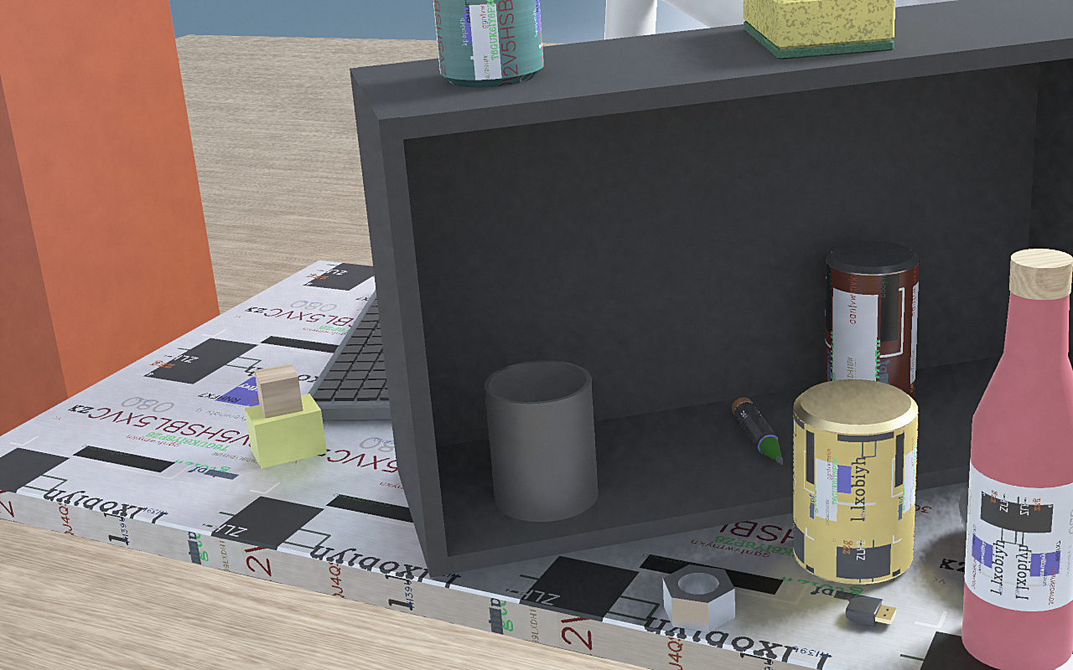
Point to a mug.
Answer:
(541, 440)

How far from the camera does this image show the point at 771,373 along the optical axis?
1.112m

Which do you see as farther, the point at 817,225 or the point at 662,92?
the point at 817,225

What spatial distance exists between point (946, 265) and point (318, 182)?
3.251 meters

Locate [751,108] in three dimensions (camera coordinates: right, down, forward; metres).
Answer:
(0.155, -0.164, 1.031)

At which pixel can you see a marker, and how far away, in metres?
(757,429), 1.026 metres

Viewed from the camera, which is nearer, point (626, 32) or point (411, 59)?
point (626, 32)

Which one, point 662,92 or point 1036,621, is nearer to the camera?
point 1036,621

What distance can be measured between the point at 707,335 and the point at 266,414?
1.113 feet

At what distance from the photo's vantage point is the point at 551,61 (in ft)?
3.065

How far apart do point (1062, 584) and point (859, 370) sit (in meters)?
0.298

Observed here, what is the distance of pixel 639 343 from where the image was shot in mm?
1077

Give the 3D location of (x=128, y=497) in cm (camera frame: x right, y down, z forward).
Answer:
(-30.1, 12.0, 105.6)

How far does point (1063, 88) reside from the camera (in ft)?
3.424

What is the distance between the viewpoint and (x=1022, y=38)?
35.29 inches

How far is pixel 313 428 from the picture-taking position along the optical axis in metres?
1.091

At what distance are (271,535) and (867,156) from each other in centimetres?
51.5

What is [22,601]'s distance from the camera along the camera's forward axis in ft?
6.931

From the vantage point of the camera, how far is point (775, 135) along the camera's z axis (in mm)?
1043
